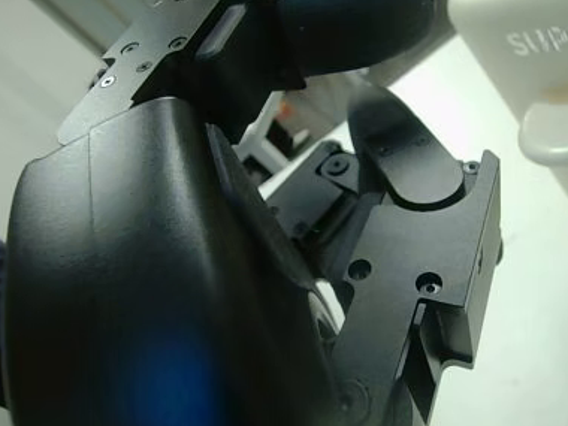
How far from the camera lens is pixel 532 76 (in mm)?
126

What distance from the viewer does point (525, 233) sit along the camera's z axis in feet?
0.887

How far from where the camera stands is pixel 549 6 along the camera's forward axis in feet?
0.336

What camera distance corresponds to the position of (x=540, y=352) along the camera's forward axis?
21.2 centimetres

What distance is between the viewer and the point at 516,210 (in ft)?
0.957

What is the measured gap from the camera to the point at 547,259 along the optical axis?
0.243 meters

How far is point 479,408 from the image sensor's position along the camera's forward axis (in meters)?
0.219

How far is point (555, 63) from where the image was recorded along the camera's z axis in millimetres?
114
